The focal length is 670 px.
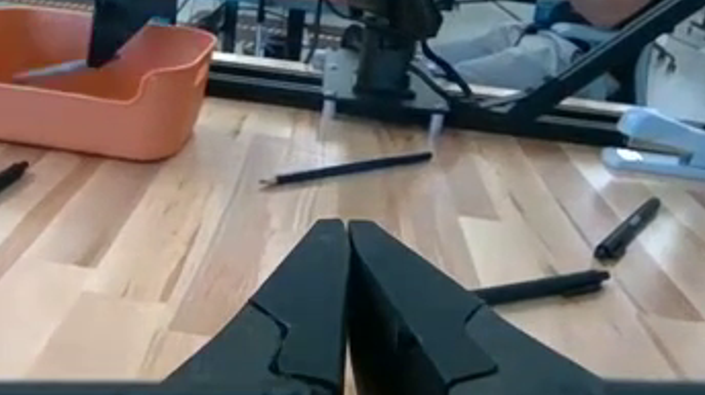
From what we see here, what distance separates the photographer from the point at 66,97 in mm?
462

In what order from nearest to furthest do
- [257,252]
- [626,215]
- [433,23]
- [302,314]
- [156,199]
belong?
[302,314], [257,252], [156,199], [626,215], [433,23]

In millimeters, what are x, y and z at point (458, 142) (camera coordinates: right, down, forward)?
(99, -54, 642)

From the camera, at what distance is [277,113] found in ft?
2.107

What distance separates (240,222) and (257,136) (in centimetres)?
16.1

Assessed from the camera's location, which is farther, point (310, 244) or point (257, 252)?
point (257, 252)

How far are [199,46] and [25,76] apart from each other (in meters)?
0.163

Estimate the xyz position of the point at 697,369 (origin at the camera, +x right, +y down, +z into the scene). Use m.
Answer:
(0.179, 0.089, 0.370)

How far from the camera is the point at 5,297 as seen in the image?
1.073 ft

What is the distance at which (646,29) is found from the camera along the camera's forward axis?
0.642 metres

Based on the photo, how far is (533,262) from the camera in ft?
1.465

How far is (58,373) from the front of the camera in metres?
0.289

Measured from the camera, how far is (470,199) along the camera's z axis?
0.524 meters

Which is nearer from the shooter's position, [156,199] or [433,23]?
[156,199]

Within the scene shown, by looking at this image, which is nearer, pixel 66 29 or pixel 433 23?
pixel 66 29

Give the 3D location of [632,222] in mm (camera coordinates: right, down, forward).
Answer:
(206, 17, 514)

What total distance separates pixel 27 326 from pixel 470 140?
0.450m

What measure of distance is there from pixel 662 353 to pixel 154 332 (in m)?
0.268

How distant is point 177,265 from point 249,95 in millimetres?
319

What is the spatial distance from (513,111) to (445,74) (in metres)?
0.089

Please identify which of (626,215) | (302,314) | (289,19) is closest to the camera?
(302,314)

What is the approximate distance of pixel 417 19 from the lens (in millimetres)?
636

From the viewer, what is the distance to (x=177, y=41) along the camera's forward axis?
564mm
